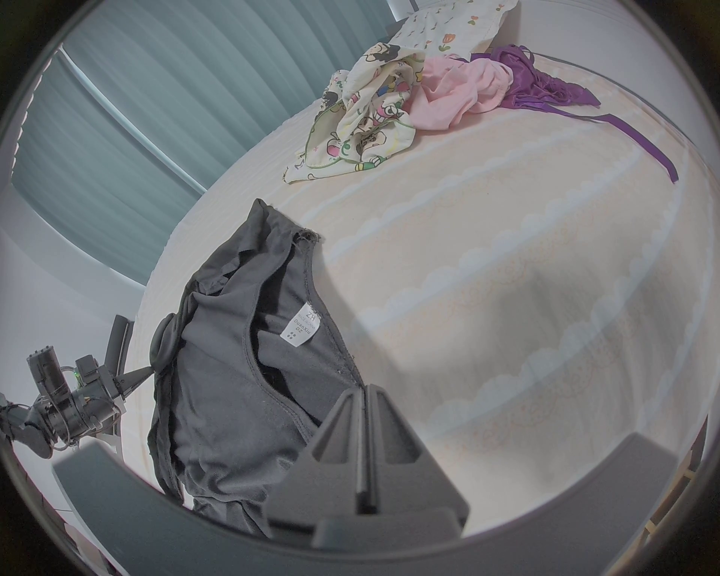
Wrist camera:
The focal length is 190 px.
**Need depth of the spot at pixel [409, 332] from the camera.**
12.1cm or so.

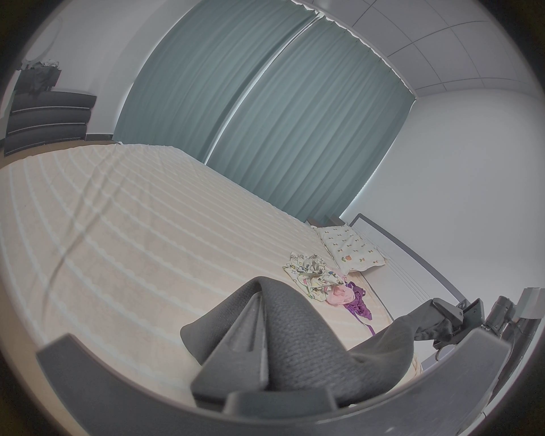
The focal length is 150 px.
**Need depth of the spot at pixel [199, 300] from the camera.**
29.2cm or so.

